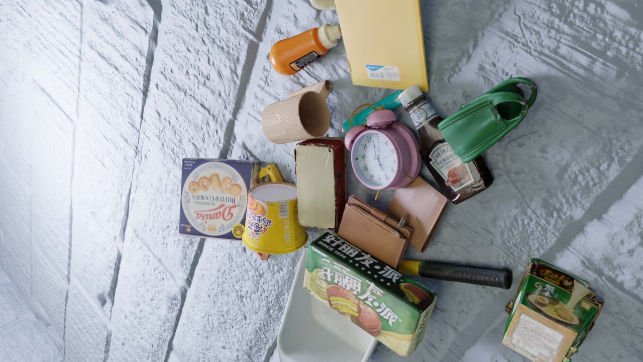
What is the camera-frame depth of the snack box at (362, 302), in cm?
82.8
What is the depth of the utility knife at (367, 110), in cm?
81.1
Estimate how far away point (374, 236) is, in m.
0.806
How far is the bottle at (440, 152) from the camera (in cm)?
72.4
